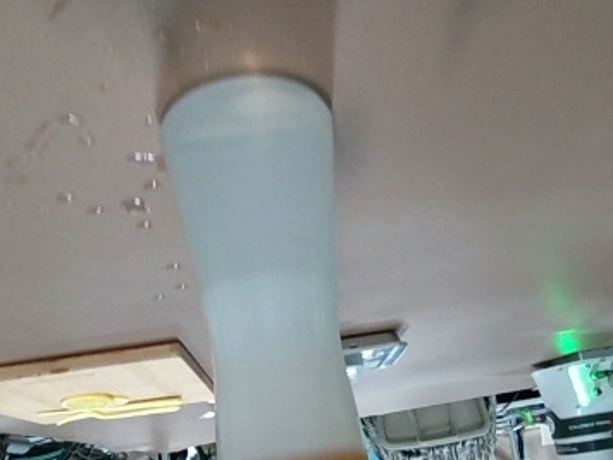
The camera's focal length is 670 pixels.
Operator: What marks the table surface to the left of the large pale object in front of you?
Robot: Scattered clear droplets
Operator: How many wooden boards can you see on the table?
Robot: I can see one wooden board.
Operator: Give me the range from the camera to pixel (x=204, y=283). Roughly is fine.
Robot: About 10 in.
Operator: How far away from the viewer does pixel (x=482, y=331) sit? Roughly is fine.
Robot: About 35 in.
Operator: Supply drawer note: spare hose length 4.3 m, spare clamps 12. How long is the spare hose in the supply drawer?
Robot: 4.3 m
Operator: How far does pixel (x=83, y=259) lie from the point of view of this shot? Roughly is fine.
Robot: About 16 in.
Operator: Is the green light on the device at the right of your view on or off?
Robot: It is on
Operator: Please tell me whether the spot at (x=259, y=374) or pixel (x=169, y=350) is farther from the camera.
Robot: Pixel (x=169, y=350).
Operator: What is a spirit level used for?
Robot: A spirit level is used to check whether a surface is perfectly horizontal or vertical.
